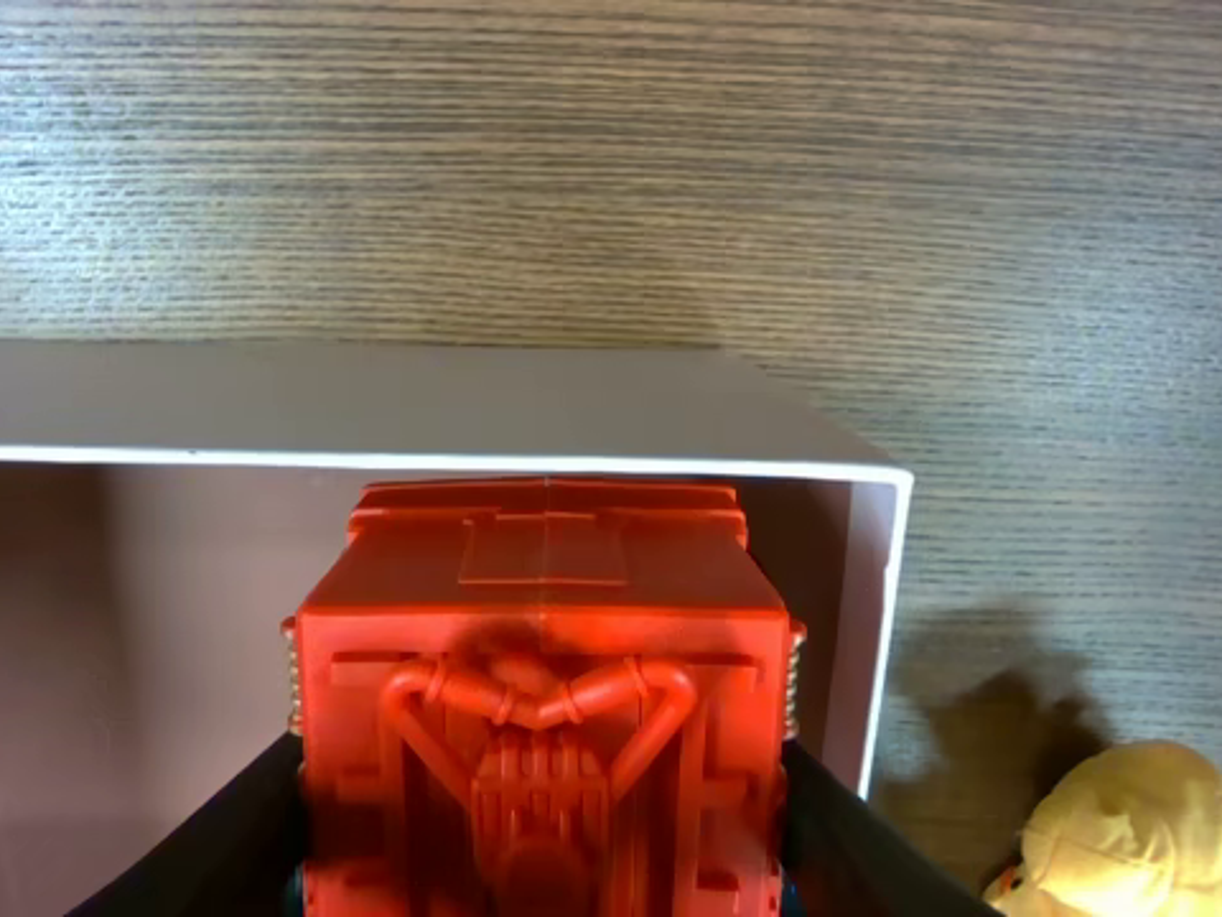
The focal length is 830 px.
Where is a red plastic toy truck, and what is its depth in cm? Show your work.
Position in the image: (543, 635)
Edges: (294, 697), (790, 697)
Size in pixels = 790 − 294 = 496 px
Real size ≈ 4.4 cm
Distance from the camera = focal length × real size / size in pixels = 830 × 4.4 / 496 = 7.4 cm
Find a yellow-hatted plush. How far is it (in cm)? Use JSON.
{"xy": [1136, 839], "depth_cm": 17.6}
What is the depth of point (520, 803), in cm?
7.0
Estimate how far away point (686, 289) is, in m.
0.184
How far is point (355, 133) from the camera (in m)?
0.174
